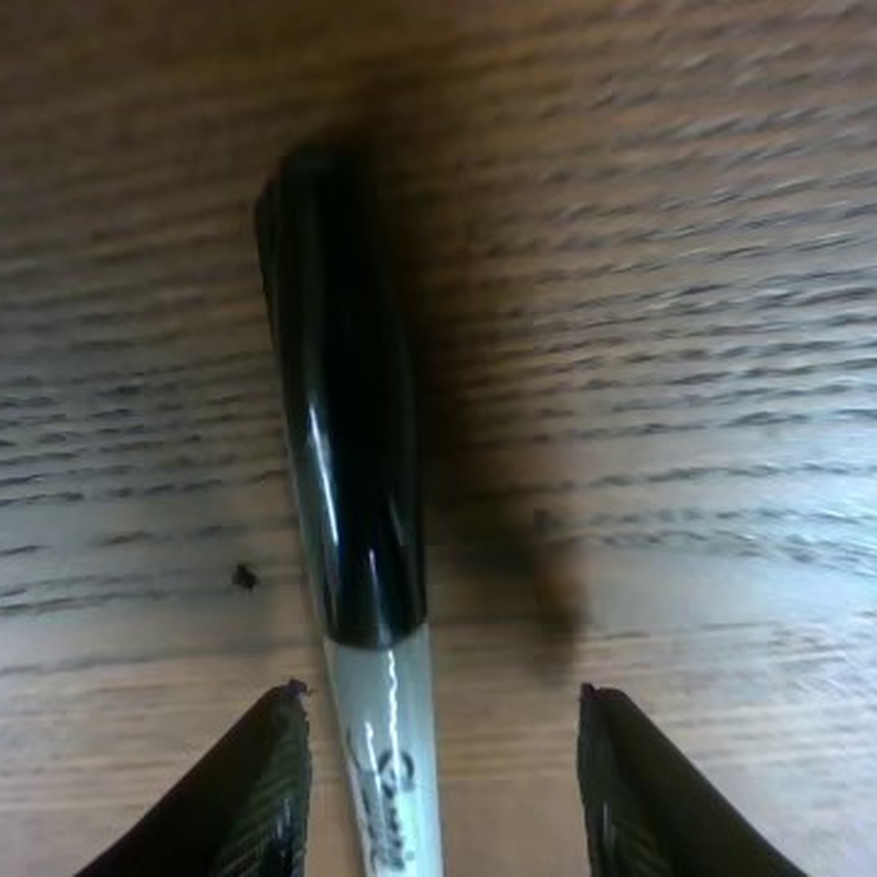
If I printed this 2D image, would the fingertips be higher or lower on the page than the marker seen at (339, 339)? In the 2D image, the fingertips appear lower than the marker seen at (339, 339).
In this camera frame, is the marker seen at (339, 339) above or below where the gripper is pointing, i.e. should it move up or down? Camera frame says up.
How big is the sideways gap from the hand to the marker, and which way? For the marker: 0.010 m to the left.
